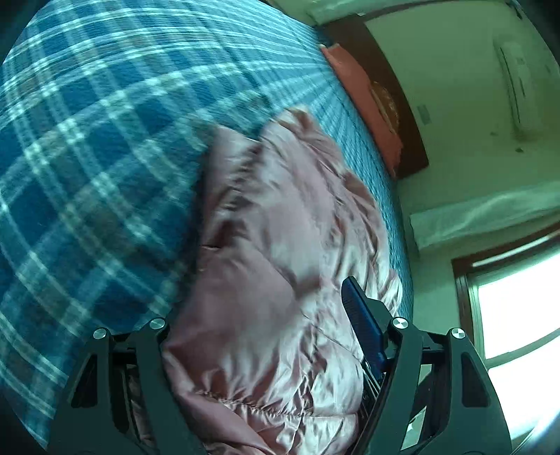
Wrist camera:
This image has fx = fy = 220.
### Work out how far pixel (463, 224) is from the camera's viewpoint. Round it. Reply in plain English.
Measured from the camera, pixel (463, 224) is 83cm away.

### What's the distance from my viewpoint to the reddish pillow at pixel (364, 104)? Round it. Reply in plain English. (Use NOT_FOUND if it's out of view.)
The distance from the camera to the reddish pillow at pixel (364, 104) comes out to 112cm.

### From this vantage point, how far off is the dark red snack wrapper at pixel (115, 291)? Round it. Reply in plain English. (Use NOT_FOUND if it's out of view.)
NOT_FOUND

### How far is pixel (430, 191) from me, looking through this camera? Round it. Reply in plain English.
The distance from the camera to pixel (430, 191) comes out to 148cm.

